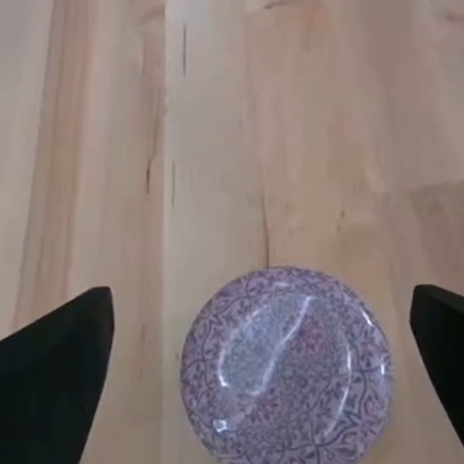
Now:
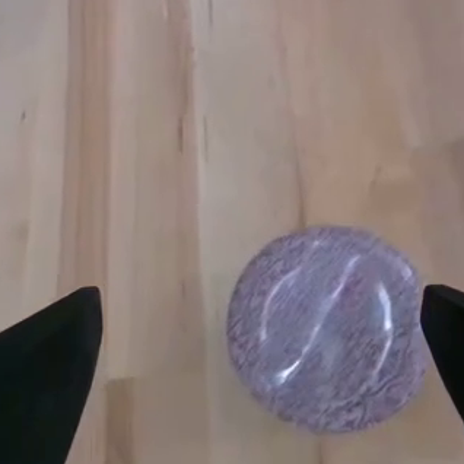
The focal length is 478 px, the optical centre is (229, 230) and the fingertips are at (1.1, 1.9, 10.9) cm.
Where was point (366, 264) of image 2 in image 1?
[324, 306]
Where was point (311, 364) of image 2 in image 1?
[265, 410]
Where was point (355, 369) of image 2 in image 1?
[309, 417]
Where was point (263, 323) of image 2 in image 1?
[217, 365]
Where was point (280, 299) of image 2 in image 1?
[236, 341]
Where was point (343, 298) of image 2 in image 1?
[299, 341]
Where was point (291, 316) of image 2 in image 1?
[246, 359]
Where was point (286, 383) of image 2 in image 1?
[238, 431]
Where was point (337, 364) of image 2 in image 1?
[291, 411]
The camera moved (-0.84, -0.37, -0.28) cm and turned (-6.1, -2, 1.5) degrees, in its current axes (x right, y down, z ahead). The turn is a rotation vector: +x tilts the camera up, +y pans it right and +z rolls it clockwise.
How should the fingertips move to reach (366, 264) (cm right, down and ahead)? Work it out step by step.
In image 1: (324, 306)
Lens distortion: small
With the camera's turn undone = (324, 306) rotated by (6.1, 2, -1.5) degrees = (342, 252)
Disparity in x = 342 - 366 = -24 px
Pixels from centre = 342 - 229 = 113 px
Depth = (focal length × move right - pixels from centre × move ahead) / disparity = (478 × (-0.84) - 113 × (-0.28)) / (-24) = (-401.52 - (-31.64)) / (-24) = -369.88 / (-24) = 15.4 cm
Right of the camera = (x - centre x) × depth / focal length = (366 - 229) × 15.4 / 478 = 4.4 cm
Down from the camera = (y - centre y) × depth / focal length = (264 - 230) × 15.4 / 478 = 1.1 cm
From the fingertips = (right, down, depth) - fingertips = (4.4, 1.1, 15.4) - (1.1, 1.9, 10.9) = (3.3, -0.8, 4.5) cm
Between the fingers? no
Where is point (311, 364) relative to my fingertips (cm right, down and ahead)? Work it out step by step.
In image 1: (265, 410)
Lens distortion: small
With the camera's turn undone = (265, 410) rotated by (6.1, 2, -1.5) degrees = (284, 353)
Disparity in x = 284 - 311 = -27 px
Pixels from centre = 284 - 229 = 55 px
Depth = (focal length × move right - pixels from centre × move ahead) / disparity = (478 × (-0.84) - 55 × (-0.28)) / (-27) = (-401.52 - (-15.4)) / (-27) = -386.12 / (-27) = 14.3 cm
Right of the camera = (x - centre x) × depth / focal length = (311 - 229) × 14.3 / 478 = 2.5 cm
Down from the camera = (y - centre y) × depth / focal length = (364 - 230) × 14.3 / 478 = 4.0 cm
From the fingertips = (right, down, depth) - fingertips = (2.5, 4.0, 14.3) - (1.1, 1.9, 10.9) = (1.4, 2.1, 3.4) cm
Between the fingers? no
